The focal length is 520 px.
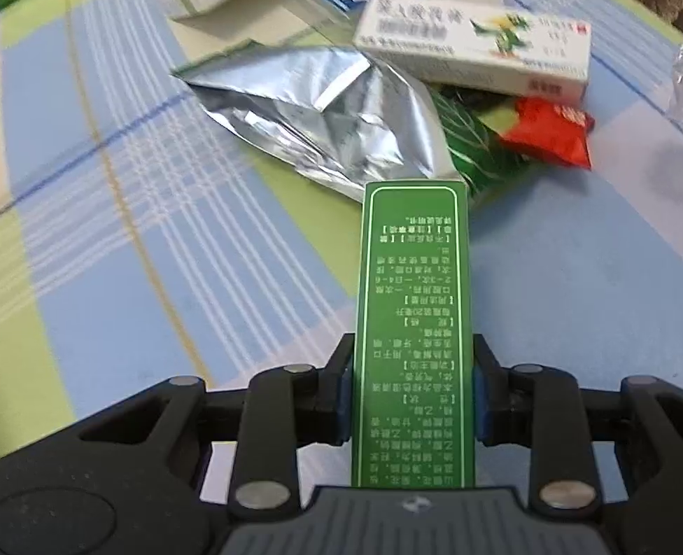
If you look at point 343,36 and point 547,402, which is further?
point 343,36

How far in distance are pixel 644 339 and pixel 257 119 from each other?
22.4cm

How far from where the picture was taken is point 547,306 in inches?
9.21

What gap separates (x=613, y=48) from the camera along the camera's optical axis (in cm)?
30.1

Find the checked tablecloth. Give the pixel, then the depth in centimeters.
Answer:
(112,228), 27.3 centimeters

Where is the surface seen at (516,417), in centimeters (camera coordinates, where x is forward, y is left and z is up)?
(9.9, -3.4, -2.9)

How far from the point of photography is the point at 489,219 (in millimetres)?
255

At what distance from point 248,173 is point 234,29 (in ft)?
0.416

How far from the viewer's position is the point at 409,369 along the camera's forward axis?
0.128 meters

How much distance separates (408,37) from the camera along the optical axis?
0.853ft

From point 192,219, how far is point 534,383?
21.5cm

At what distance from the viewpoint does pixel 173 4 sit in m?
0.313

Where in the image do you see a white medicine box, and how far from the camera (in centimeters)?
(476, 46), 24.9 centimeters

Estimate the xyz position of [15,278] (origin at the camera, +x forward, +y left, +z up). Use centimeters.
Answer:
(26.4, 19.2, -0.6)

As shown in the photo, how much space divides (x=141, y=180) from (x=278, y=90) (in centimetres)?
9.7

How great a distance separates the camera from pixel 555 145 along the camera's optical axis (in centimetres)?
24.1

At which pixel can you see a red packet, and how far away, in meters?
(556, 130), 0.243 meters

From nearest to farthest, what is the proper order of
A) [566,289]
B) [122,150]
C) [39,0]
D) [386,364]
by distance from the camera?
[386,364]
[566,289]
[122,150]
[39,0]

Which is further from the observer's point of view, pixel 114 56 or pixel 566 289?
pixel 114 56

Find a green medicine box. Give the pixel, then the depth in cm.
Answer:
[413, 326], 13.4 cm

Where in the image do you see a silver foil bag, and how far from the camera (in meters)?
(329,116), 0.249 meters

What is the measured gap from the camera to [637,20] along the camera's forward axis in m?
0.312
